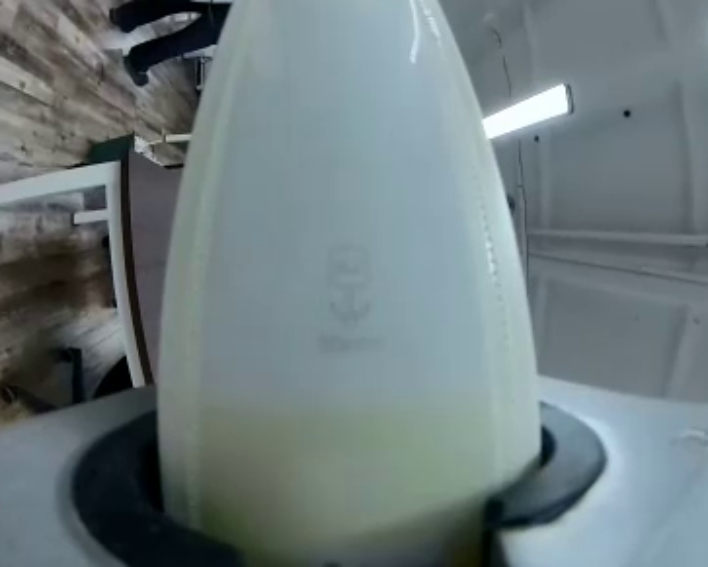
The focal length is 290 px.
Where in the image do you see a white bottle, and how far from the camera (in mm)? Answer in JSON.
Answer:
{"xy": [350, 301], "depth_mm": 70}

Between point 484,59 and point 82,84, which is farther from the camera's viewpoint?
point 484,59

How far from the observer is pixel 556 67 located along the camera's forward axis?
84.92 inches

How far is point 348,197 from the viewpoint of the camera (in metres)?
0.07

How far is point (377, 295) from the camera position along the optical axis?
0.07 meters

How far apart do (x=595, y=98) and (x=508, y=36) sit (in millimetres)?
1546

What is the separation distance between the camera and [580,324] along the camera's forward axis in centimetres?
255.1

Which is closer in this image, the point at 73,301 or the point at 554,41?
the point at 73,301

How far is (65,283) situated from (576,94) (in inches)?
157.49

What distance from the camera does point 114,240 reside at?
1.661 ft

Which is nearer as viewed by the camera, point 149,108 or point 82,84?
point 82,84

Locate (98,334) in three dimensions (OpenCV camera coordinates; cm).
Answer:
(-128.8, 31.6, 122.6)

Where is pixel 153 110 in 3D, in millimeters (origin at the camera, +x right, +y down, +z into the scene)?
(-1675, -1384, 1847)

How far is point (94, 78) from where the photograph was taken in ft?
3.50

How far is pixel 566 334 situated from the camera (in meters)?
2.72

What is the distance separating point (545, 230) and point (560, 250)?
252 millimetres

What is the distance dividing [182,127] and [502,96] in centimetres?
381.5

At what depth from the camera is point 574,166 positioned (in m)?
2.32
